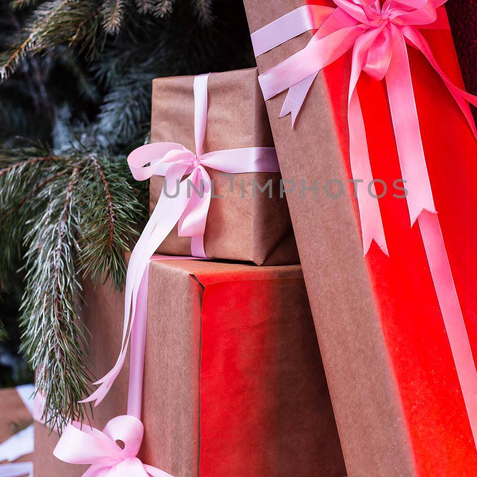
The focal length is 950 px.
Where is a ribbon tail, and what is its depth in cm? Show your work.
Pixel: (408, 131)
Edge pixels: (394, 35), (420, 215)
Span in pixels = √((420 − 394)² + (215 − 35)²) = 182 px
Real span ≈ 17.6 cm
Distance from the camera = focal length × real span / span in pixels = 950 × 17.6 / 182 = 91.9 cm
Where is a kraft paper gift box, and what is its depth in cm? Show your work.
Pixel: (235, 195)
Edge pixels: (190, 76), (258, 263)
Span in pixels = √((258 − 190)² + (263 − 76)²) = 199 px
Real span ≈ 20.5 cm
Distance from the camera = focal length × real span / span in pixels = 950 × 20.5 / 199 = 97.9 cm
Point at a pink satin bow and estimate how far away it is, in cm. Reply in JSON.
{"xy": [382, 62], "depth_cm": 92.4}
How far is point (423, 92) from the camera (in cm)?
96.3
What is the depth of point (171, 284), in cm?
92.2
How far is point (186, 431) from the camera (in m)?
0.902
